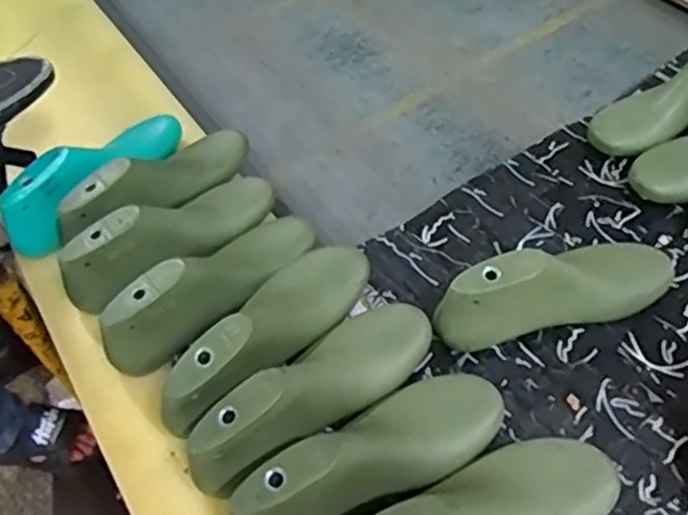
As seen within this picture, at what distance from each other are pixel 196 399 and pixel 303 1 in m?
0.769

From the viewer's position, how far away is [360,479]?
1.724ft

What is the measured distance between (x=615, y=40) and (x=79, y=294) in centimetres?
83.0

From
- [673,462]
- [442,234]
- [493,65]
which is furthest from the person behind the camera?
[493,65]

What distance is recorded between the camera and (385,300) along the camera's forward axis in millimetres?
682

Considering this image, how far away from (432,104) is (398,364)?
448 millimetres

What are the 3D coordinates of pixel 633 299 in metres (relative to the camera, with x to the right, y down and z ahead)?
(0.277, 0.037, 0.645)

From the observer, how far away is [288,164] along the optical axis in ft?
2.853

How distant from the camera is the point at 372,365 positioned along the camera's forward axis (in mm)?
601

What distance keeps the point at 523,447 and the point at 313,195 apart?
16.48 inches

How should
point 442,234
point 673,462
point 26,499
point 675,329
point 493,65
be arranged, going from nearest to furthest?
point 673,462 → point 675,329 → point 442,234 → point 493,65 → point 26,499

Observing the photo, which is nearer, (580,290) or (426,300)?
(580,290)

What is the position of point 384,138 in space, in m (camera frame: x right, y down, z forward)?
(0.056, -0.163, 0.893)

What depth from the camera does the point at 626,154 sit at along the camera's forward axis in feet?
2.511

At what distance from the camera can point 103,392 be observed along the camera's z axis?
2.183 feet

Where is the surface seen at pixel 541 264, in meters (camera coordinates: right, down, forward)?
(0.172, 0.004, 0.586)

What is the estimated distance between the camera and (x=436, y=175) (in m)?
0.872

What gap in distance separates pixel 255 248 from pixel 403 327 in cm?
17.5

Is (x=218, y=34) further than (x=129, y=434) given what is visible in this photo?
Yes

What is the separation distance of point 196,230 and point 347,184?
0.772 feet

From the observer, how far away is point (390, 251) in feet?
2.375

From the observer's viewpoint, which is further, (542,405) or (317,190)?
(317,190)

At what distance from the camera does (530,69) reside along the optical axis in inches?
38.10
